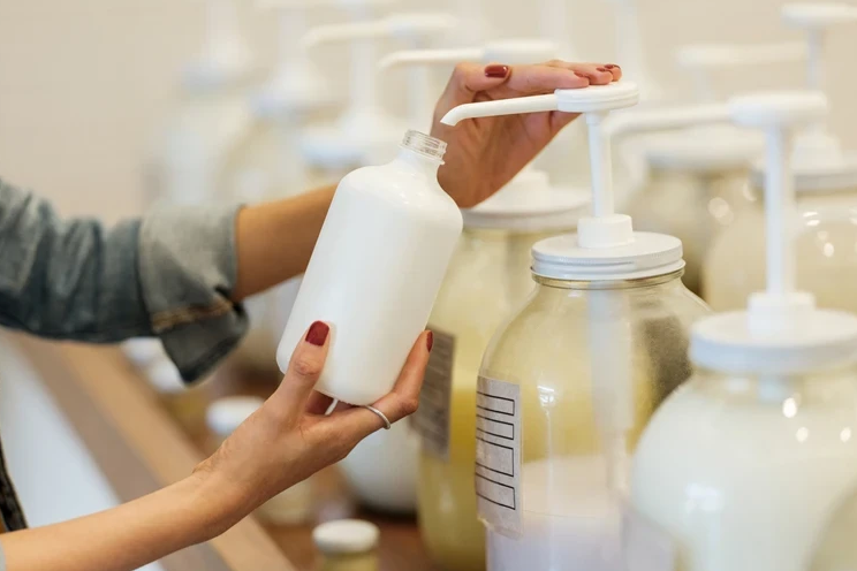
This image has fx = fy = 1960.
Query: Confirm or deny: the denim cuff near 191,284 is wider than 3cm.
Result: yes
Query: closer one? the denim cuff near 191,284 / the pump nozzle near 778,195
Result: The pump nozzle is closest.
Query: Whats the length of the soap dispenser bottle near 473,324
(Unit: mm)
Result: Approximately 377mm.
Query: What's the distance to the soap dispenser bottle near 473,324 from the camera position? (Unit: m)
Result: Looks like 1.385m.
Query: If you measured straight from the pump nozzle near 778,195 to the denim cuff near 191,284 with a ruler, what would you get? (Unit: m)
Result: ~0.584m
